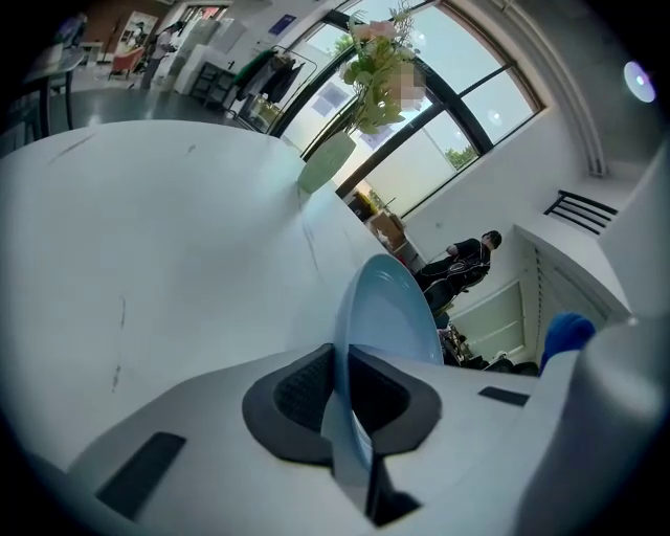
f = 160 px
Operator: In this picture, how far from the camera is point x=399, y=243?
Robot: 2029 millimeters.
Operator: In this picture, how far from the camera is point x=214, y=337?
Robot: 83 millimeters.
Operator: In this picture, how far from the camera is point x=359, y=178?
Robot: 2246 millimeters.
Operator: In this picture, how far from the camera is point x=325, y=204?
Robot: 325 millimeters.
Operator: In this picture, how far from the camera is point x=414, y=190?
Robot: 2152 millimeters.
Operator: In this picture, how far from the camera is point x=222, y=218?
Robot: 129 millimeters.
